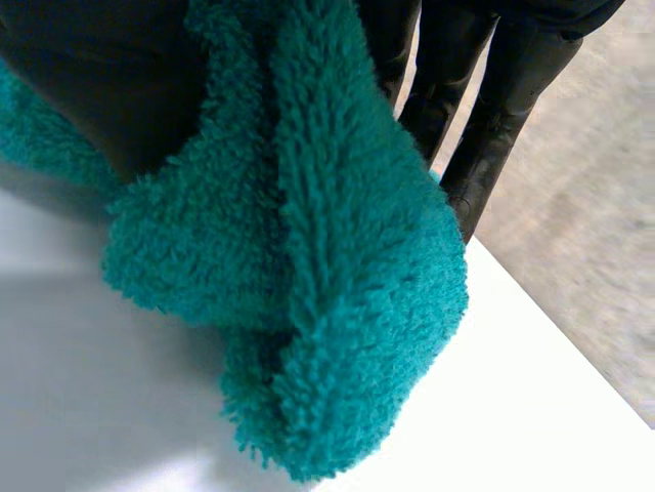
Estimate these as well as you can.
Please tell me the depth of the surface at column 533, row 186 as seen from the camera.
0.545 metres

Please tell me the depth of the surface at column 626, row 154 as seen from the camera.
0.487 metres

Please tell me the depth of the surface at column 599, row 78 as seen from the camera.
0.508 metres

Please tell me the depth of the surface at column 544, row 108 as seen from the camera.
0.543 metres

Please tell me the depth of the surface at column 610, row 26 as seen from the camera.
0.504 metres

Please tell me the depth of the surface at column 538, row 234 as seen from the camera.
0.538 metres

